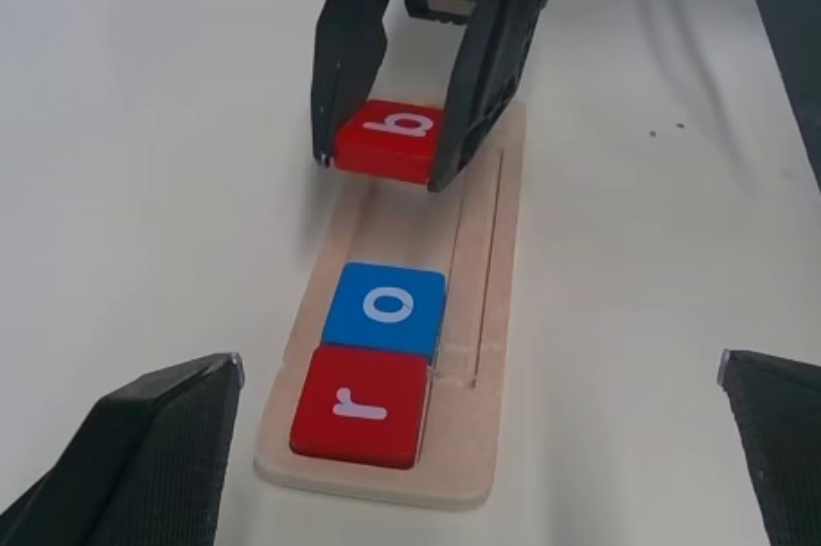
Query: How far should the jaws open to grab the blue block?
[A] 1.2 in [B] 2.2 in
Result: [A]
